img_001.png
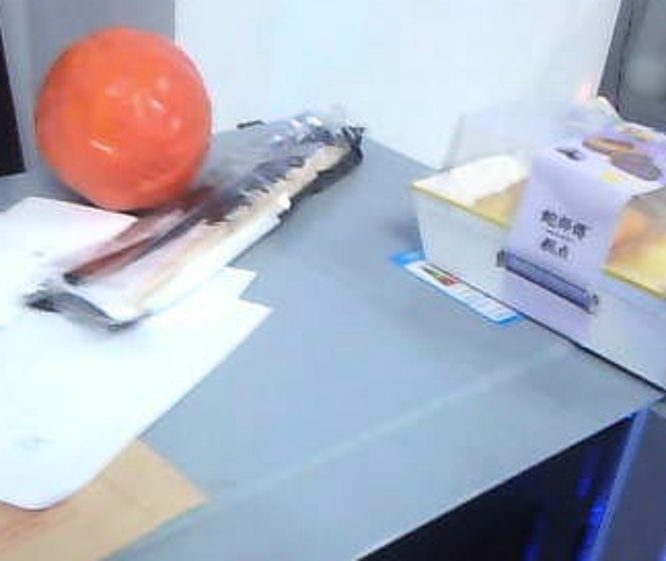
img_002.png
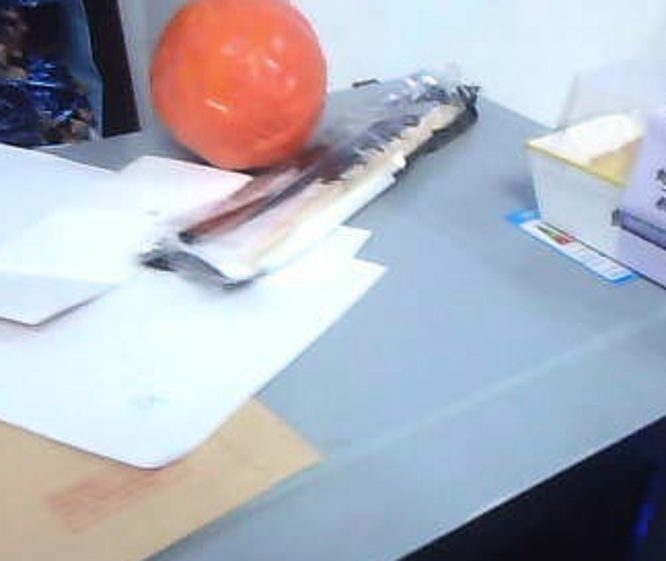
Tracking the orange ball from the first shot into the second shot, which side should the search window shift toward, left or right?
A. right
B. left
A.
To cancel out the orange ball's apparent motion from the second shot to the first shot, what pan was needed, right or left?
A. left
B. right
A.
